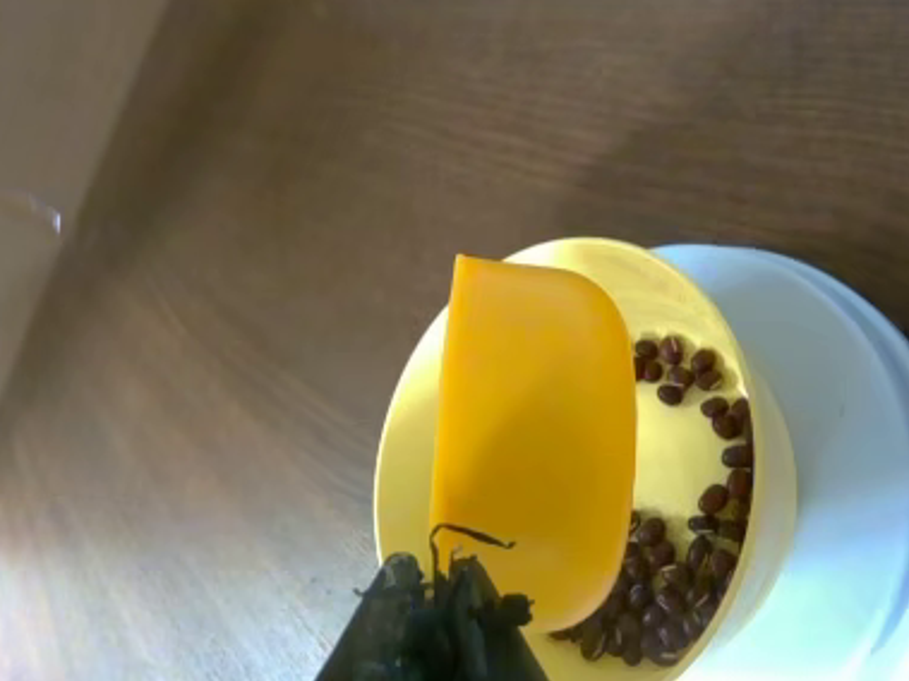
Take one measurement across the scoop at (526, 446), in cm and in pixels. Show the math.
Actual size ~ 3.3 cm
Edge pixels: (437, 439), (633, 455)
Size in the image = sqrt((633 - 437)**2 + (455 - 439)**2) = 197 px
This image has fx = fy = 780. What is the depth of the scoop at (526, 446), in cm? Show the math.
Distance from the camera = focal length * actual size / size in the image = 780 * 3.3 / 197 = 13.1 cm
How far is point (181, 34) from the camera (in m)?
0.793
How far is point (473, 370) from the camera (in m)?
0.128
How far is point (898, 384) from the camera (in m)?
0.188
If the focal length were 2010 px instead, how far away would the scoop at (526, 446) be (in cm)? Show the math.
Distance from the camera = focal length * actual size / size in the image = 2010 * 3.3 / 197 = 33.7 cm
